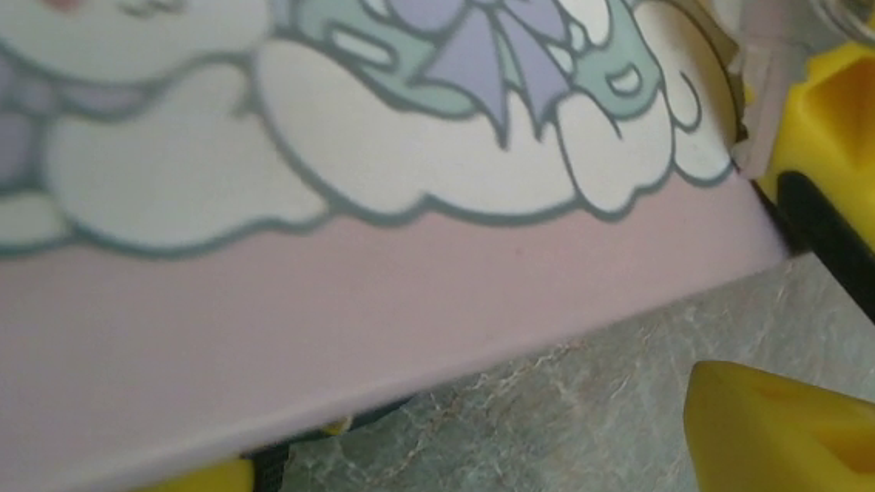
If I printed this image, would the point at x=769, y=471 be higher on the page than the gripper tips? No.
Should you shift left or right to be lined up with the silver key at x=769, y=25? Right.
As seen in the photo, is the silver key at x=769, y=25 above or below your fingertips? Above.
